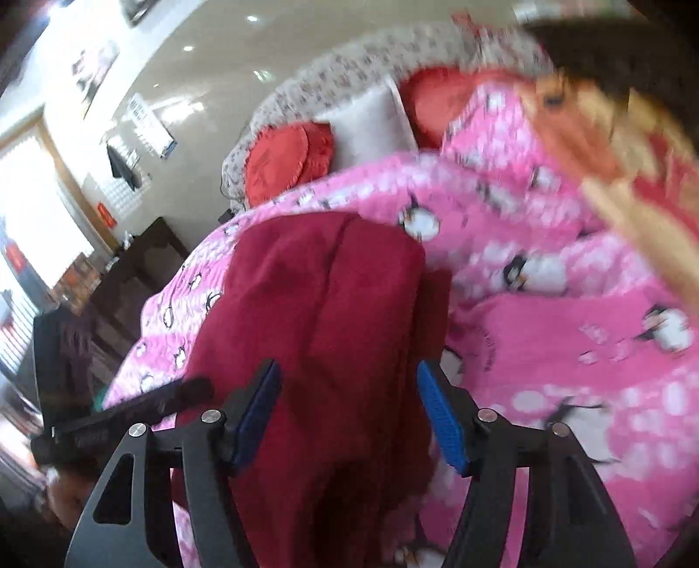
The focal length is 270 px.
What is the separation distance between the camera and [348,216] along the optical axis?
7.72 inches

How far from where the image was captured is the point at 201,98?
0.965 metres

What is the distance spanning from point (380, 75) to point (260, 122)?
479 millimetres

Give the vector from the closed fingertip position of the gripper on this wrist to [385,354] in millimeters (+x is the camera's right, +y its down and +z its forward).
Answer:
(16, -6, 5)

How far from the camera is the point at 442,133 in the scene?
592 mm

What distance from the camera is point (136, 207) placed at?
1527mm

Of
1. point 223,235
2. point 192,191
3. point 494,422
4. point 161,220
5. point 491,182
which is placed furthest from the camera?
point 161,220

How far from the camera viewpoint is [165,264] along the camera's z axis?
178.7 centimetres

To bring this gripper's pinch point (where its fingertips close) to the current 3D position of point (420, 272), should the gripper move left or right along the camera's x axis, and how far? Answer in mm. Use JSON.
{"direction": "right", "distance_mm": 42}

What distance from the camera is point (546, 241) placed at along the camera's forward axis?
18.1 cm

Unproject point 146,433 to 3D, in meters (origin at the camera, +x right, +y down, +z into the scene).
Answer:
(-0.064, 0.044, 0.058)

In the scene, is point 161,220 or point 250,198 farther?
point 161,220

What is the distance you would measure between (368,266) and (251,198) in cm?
78.9

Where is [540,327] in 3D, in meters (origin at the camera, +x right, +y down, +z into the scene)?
(0.124, 0.022, 0.143)

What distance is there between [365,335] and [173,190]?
1.863 m

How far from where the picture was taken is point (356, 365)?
13.1cm

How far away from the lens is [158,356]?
1.277 feet

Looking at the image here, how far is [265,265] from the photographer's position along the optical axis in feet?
0.645

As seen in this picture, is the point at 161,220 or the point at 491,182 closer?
the point at 491,182

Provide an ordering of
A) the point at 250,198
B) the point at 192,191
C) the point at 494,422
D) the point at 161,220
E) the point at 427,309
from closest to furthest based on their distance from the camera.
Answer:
the point at 494,422
the point at 427,309
the point at 250,198
the point at 192,191
the point at 161,220

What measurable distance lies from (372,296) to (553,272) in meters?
0.133

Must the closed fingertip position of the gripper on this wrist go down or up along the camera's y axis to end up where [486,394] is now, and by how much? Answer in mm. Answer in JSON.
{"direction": "down", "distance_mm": 20}

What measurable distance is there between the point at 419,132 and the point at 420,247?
64.7 centimetres

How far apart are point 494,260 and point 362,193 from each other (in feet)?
0.518

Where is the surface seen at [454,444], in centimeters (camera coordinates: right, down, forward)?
(3.2, 4.6, 6.9)

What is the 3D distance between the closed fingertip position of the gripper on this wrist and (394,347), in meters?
0.025

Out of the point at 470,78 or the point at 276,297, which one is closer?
the point at 276,297
